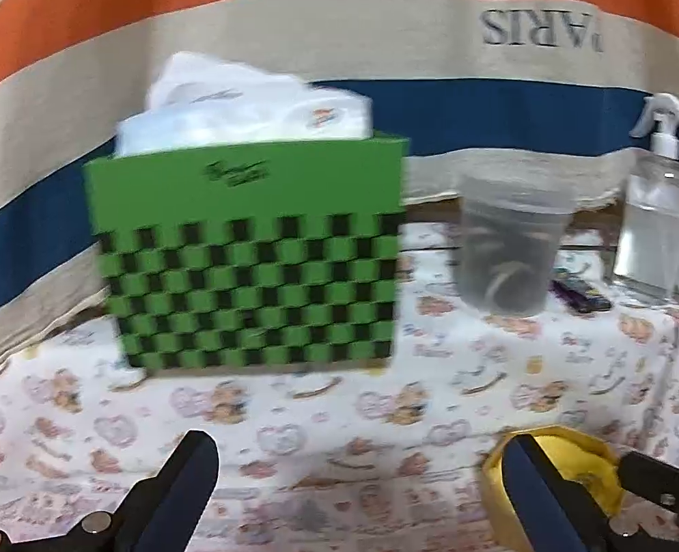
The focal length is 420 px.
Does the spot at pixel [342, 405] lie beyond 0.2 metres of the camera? Yep.
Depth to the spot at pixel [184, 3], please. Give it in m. It's 0.252 metres away.
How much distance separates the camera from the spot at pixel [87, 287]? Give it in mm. The depth is 279 millimetres.
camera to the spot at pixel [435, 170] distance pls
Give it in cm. 34.5 centimetres, roughly.
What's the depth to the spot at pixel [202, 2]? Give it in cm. The spot at pixel [202, 2] sits about 25.4 centimetres away.
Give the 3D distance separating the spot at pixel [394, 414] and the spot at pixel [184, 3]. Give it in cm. That's roughly 35.0 centimetres.
